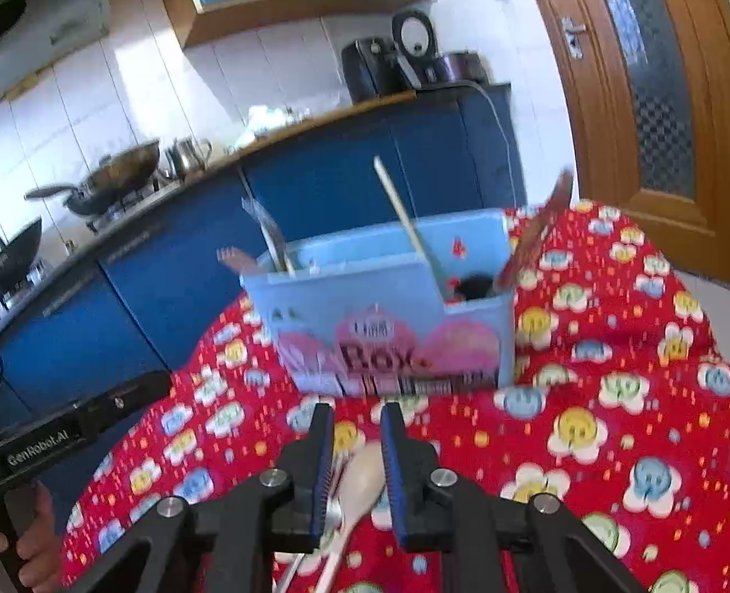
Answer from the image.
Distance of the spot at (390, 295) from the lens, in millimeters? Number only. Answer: 205
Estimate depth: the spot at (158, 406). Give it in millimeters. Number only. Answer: 324
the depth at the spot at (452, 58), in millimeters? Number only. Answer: 1136
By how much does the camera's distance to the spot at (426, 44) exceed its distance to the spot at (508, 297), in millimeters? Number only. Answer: 1103
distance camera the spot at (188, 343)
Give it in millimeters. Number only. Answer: 731
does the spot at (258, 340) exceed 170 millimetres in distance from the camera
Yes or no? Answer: yes
